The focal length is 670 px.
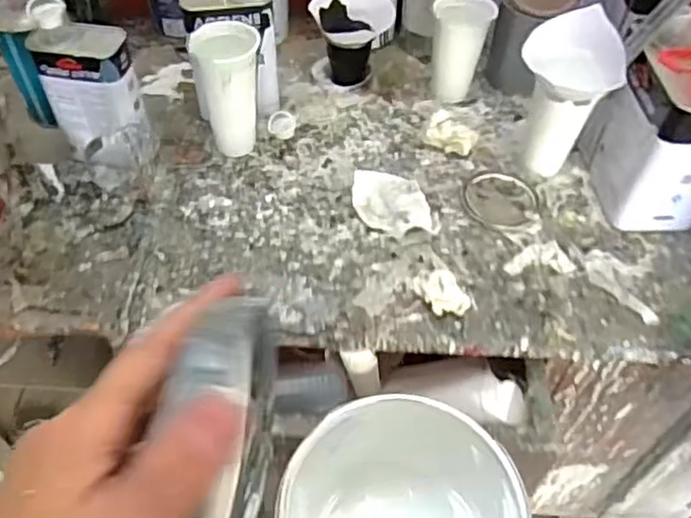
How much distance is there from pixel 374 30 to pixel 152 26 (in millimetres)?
388

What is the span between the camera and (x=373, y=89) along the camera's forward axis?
980mm

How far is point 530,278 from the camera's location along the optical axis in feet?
2.565

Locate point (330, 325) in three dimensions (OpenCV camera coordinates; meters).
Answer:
(-0.018, 0.073, 0.745)

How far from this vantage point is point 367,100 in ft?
3.156

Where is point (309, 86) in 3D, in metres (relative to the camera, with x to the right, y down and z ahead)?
(-0.054, -0.255, 0.984)

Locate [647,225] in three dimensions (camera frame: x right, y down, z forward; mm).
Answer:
(352, -40, 816)

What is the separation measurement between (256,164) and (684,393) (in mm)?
608

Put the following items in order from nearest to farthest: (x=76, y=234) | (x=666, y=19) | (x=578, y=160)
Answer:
(x=666, y=19) < (x=76, y=234) < (x=578, y=160)

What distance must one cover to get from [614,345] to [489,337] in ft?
0.431

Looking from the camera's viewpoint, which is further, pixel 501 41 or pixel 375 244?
pixel 501 41

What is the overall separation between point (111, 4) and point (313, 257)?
22.25 inches

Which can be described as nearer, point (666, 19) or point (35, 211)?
point (666, 19)

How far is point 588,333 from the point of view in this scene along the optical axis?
74.9 centimetres

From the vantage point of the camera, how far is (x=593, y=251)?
2.658 feet

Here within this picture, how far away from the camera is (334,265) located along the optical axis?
0.785 m

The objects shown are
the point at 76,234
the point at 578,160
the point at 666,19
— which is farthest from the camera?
the point at 578,160

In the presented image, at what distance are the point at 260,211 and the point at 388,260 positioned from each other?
17.2 cm

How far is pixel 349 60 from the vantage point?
3.133 feet

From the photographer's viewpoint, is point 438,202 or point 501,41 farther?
point 501,41

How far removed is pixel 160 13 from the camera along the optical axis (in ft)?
3.251

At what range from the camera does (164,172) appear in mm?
871

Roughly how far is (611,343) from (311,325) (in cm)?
32.1
